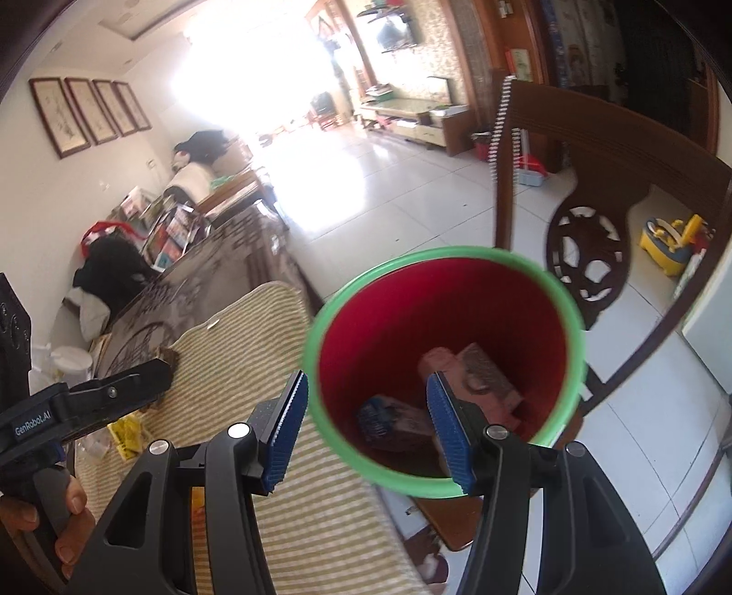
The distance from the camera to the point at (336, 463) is 229mm.
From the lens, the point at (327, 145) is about 3461mm away.
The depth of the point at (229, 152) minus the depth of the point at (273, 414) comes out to 2611mm.
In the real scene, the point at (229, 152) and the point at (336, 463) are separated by 3559mm, point to point.
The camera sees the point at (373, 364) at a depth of 334mm.
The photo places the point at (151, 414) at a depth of 346mm.
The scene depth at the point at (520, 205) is 1460mm.
